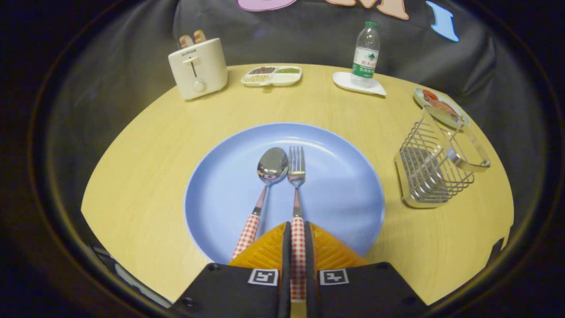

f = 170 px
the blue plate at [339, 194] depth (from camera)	7 inches
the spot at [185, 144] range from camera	10 inches
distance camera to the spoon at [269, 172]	8 inches
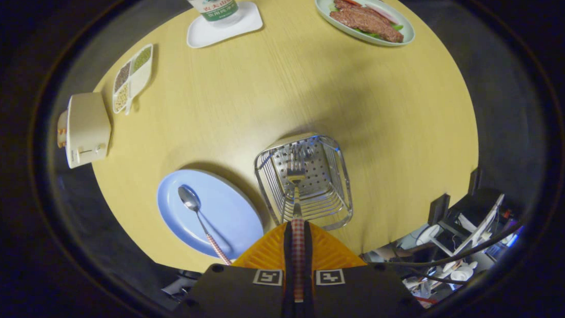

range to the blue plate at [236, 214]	11 inches
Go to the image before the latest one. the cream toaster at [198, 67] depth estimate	12 inches
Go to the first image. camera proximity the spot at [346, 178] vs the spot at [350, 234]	The spot at [350, 234]
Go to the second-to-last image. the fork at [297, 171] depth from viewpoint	8 inches
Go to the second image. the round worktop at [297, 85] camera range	9 inches
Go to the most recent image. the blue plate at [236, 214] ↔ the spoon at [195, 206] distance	3 inches
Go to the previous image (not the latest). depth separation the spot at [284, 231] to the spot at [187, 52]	5 inches
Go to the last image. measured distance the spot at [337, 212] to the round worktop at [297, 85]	10 inches
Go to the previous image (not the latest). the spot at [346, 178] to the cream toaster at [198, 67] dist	16 inches
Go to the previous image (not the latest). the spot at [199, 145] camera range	10 inches
